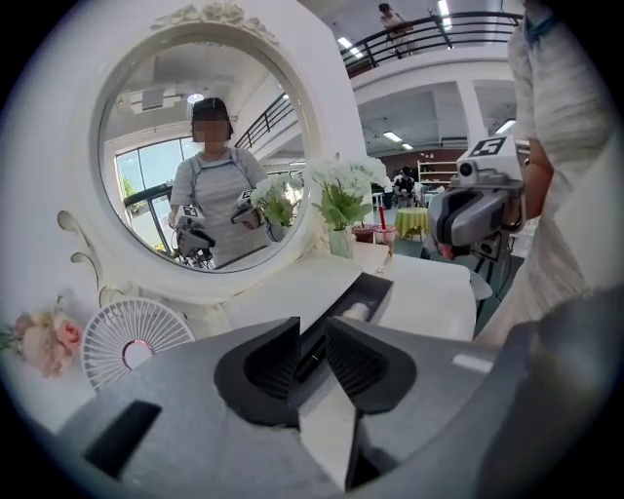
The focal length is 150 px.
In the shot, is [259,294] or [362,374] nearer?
[362,374]

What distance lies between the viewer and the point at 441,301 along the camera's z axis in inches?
12.44

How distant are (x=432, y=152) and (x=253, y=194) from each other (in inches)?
249.84

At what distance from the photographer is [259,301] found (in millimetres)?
236

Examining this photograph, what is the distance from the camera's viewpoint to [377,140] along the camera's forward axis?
382.4 centimetres

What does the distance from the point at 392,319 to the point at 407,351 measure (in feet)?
1.075

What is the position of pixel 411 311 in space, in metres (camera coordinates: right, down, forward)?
(0.254, 0.169, 0.317)

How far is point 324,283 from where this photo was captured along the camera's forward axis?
0.859 feet

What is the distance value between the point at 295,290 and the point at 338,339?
0.571ft

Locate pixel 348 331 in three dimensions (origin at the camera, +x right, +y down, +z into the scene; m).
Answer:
(0.021, 0.052, 0.079)

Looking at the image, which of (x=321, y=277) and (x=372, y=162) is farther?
(x=321, y=277)

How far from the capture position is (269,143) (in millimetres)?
3057

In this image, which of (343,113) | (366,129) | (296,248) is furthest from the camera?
(366,129)

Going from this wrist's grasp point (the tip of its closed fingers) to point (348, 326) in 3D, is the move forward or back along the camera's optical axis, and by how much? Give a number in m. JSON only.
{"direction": "back", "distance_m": 0.022}

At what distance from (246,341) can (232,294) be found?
0.213m

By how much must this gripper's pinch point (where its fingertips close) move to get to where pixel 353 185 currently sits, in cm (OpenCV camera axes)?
(5.2, -14.2, 9.4)

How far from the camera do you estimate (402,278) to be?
434mm

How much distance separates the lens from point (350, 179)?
20.3cm

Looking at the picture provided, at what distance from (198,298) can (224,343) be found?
0.206 meters

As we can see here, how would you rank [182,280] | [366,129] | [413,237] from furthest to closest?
[366,129], [413,237], [182,280]

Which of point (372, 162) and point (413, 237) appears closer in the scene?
point (372, 162)

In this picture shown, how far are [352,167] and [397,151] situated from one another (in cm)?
594.1

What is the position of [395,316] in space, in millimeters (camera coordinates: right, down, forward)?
(205, 176, 318)

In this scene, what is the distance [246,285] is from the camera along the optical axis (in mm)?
264

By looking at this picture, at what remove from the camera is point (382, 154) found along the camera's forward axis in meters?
4.477

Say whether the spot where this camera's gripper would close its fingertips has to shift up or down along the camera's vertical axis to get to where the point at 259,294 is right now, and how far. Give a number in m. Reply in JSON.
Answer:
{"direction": "down", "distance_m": 0.036}

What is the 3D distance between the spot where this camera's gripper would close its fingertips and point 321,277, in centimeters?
16.8
